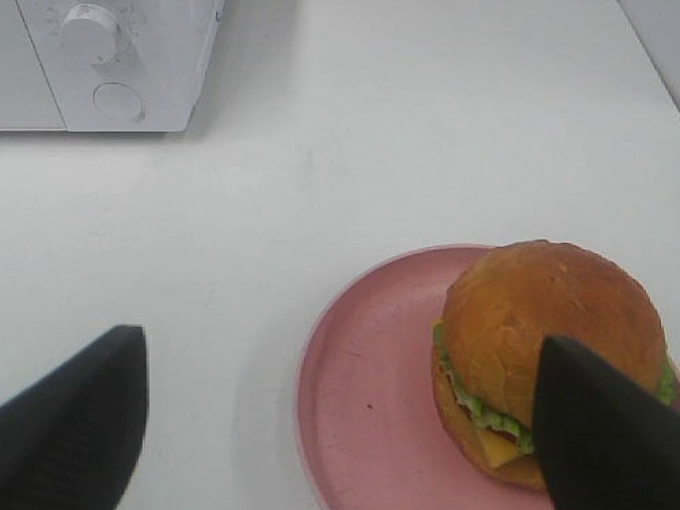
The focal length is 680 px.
The pink plate @ (363, 423) lies at roughly 37.7 cm from the camera.
Pixel (295, 19) lies at roughly 63.9 cm from the camera.
Pixel (435, 269) lies at roughly 43.6 cm from the camera.
The burger @ (542, 309) lies at roughly 30.3 cm from the camera.
Pixel (204, 387) lies at roughly 39.3 cm from the camera.
